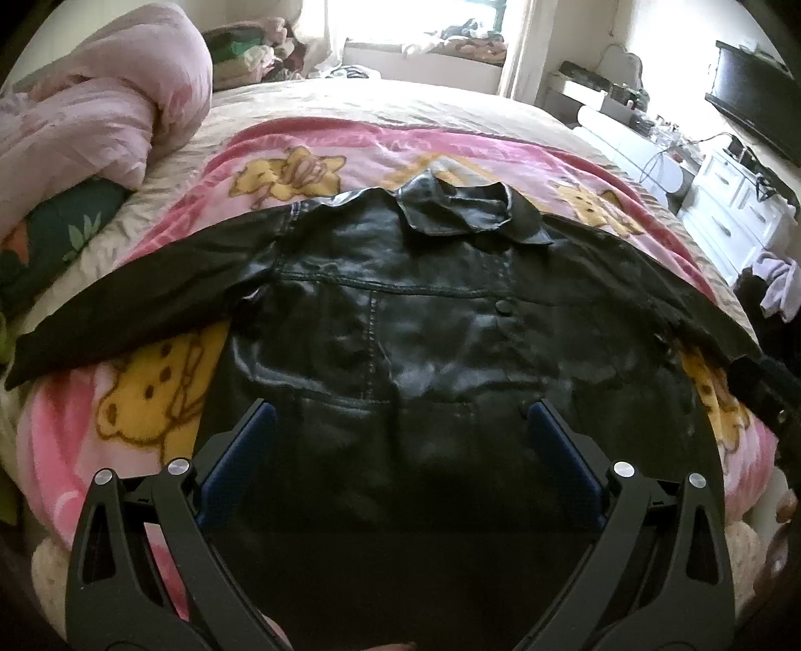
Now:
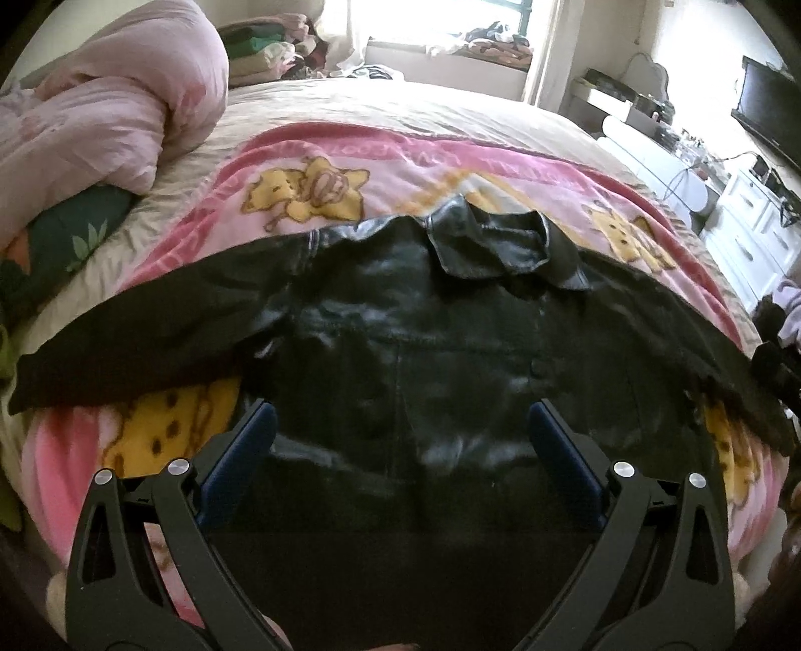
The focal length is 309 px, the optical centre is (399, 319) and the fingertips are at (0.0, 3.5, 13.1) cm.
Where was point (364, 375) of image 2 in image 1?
[341, 315]
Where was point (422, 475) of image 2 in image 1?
[395, 396]
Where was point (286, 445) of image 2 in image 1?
[268, 375]
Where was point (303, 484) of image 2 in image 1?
[283, 406]
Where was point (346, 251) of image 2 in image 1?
[324, 217]
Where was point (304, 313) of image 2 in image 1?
[287, 266]
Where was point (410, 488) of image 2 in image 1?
[384, 408]
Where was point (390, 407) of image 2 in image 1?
[365, 340]
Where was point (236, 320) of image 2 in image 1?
[226, 275]
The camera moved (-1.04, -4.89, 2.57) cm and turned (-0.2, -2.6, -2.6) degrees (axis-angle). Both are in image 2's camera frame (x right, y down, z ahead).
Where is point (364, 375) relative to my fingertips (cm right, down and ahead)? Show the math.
In image 1: (341, 315)
Lens distortion: small
Corrected for the turn = (341, 315) rotated by (0.2, 2.6, 2.6) degrees = (356, 312)
Parallax in y = 312 - 375 = -63 px
Pixels from centre = 312 - 319 = -7 px
Depth = (focal length · move down - pixels from centre · move ahead) / parallax = (309 · (-4.89) - (-7) · 2.57) / (-63) = (-1511.01 - (-17.99)) / (-63) = -1493.02 / (-63) = 23.7 cm
Right of the camera = (x - centre x) · depth / focal length = (364 - 399) · 23.7 / 309 = -2.7 cm
Down from the camera = (y - centre y) · depth / focal length = (375 - 319) · 23.7 / 309 = 4.3 cm
From the fingertips = (right, down, depth) - fingertips = (-2.7, 4.3, 23.7) - (0.0, 3.5, 13.1) = (-2.7, 0.8, 10.6) cm
Between the fingers? no
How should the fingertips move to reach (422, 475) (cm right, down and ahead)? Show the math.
In image 1: (395, 396)
Lens distortion: too large to triangulate
Estimated depth ≈ 18.1 cm
Right of the camera ≈ 1.5 cm
Down from the camera ≈ 10.1 cm
From the fingertips = (right, down, depth) - fingertips = (1.5, 10.1, 18.1) - (0.0, 3.5, 13.1) = (1.5, 6.6, 5.0) cm
Between the fingers? no
